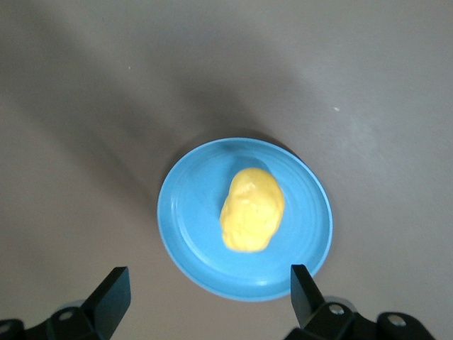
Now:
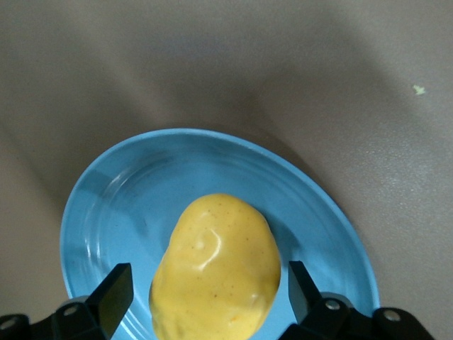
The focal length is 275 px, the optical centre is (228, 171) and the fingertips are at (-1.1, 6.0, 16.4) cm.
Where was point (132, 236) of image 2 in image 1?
[196, 202]
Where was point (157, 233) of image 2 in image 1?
[211, 198]
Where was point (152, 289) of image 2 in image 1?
[223, 217]
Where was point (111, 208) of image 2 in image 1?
[183, 188]
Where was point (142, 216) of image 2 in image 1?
[201, 190]
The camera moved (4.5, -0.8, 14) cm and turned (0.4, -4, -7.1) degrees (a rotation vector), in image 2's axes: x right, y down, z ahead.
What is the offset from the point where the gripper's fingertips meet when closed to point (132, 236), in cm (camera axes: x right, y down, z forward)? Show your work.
In image 1: (196, 202)
Lens distortion: small
Without the rotation = (196, 202) rotated by (-0.4, 4, 7.1) degrees = (212, 201)
Parallax in x = 212 - 132 = 80 px
Pixels from centre = 212 - 228 = -16 px
Depth = (focal length × move right - pixels from centre × move ahead) / parallax = (275 × 4.5 - (-16) × 14) / 80 = (1237.5 - (-224)) / 80 = 1461.5 / 80 = 18.3 cm
Right of the camera = (x - centre x) × depth / focal length = (132 - 228) × 18.3 / 275 = -6.4 cm
Down from the camera = (y - centre y) × depth / focal length = (236 - 171) × 18.3 / 275 = 4.3 cm
From the fingertips = (right, down, depth) - fingertips = (-6.4, 4.3, 18.3) - (-1.1, 6.0, 16.4) = (-5.3, -1.7, 1.9) cm
Would the fingertips close on that exact spot? no
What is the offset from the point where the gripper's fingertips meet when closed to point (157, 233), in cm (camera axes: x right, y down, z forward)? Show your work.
In image 1: (211, 198)
Lens distortion: small
Without the rotation = (211, 198) rotated by (-0.4, 4, 7.1) degrees = (227, 199)
Parallax in x = 227 - 157 = 70 px
Pixels from centre = 227 - 228 = -1 px
Depth = (focal length × move right - pixels from centre × move ahead) / parallax = (275 × 4.5 - (-1) × 14) / 70 = (1237.5 - (-14)) / 70 = 1251.5 / 70 = 17.9 cm
Right of the camera = (x - centre x) × depth / focal length = (157 - 228) × 17.9 / 275 = -4.6 cm
Down from the camera = (y - centre y) × depth / focal length = (233 - 171) × 17.9 / 275 = 4.0 cm
From the fingertips = (right, down, depth) - fingertips = (-4.6, 4.0, 17.9) - (-1.1, 6.0, 16.4) = (-3.5, -2.0, 1.5) cm
Would the fingertips close on that exact spot? no
